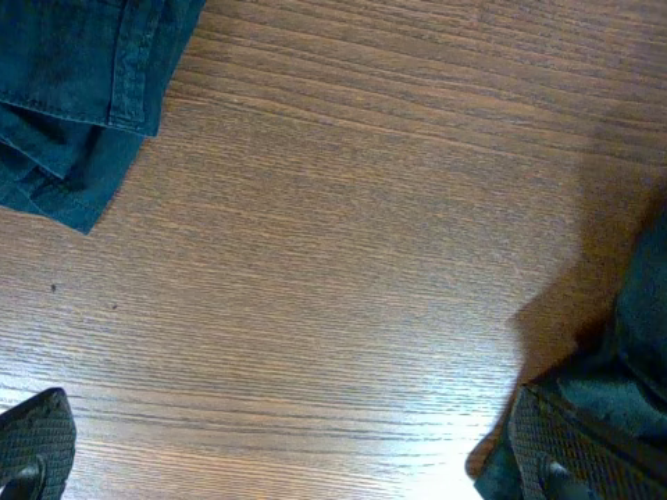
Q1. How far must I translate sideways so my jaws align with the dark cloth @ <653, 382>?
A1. For the dark cloth @ <653, 382>: 0.170 m right.

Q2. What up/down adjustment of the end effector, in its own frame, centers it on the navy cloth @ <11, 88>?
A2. Estimate: 0.054 m up.

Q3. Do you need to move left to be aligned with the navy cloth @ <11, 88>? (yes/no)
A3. Yes

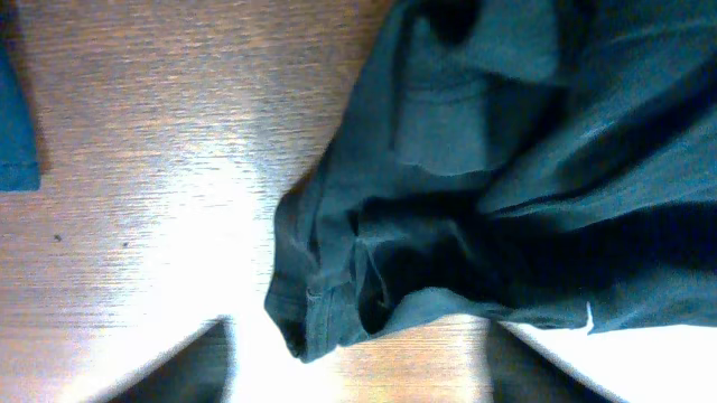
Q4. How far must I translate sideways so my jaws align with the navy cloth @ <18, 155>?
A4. For the navy cloth @ <18, 155>: 0.115 m left.

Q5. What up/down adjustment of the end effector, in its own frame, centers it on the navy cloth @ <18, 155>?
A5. Estimate: 0.033 m up.

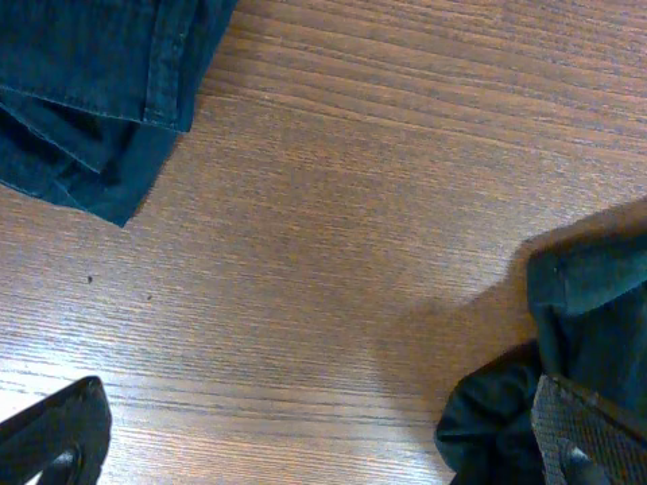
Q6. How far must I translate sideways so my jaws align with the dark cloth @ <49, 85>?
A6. For the dark cloth @ <49, 85>: 0.101 m left.

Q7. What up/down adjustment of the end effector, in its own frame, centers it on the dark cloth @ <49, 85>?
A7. Estimate: 0.054 m up.

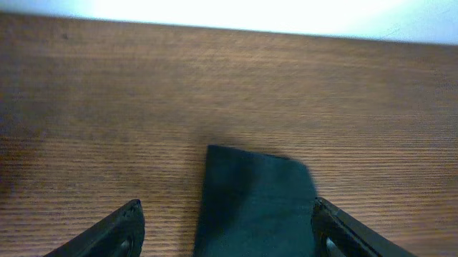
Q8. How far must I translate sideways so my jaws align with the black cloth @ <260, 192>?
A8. For the black cloth: 0.019 m right.

